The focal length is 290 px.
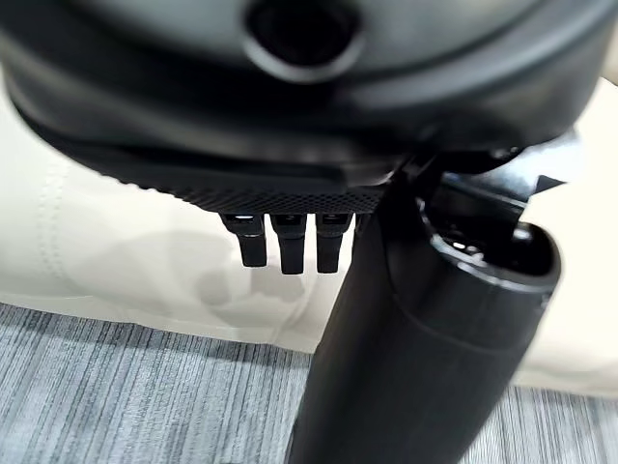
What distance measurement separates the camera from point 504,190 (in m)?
0.06

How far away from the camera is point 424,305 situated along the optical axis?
0.175ft

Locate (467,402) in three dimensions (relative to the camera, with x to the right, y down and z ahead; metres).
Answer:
(0.030, 0.033, 0.061)

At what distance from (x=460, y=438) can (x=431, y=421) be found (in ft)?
0.03

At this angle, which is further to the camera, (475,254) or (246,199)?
(246,199)

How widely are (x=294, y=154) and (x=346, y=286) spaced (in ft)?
0.12

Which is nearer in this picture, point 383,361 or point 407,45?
point 407,45

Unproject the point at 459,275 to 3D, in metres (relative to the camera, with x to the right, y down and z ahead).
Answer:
(0.023, 0.005, 0.049)

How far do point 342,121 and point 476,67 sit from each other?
2.0 centimetres

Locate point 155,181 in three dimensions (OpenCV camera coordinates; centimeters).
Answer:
(-3.5, -1.3, 6.1)

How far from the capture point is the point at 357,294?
68 millimetres

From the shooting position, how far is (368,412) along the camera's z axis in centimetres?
7.0

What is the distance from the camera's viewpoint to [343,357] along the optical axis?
0.07m

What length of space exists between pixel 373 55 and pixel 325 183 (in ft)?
0.08

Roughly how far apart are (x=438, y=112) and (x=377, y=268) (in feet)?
0.10

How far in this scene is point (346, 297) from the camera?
74 millimetres

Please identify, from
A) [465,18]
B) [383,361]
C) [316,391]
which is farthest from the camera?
[316,391]

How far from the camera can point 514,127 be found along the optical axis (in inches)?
1.98

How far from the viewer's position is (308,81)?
4.4 cm

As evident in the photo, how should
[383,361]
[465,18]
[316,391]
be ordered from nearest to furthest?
[465,18]
[383,361]
[316,391]

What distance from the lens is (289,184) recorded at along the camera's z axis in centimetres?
6.1

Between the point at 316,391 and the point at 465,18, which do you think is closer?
the point at 465,18
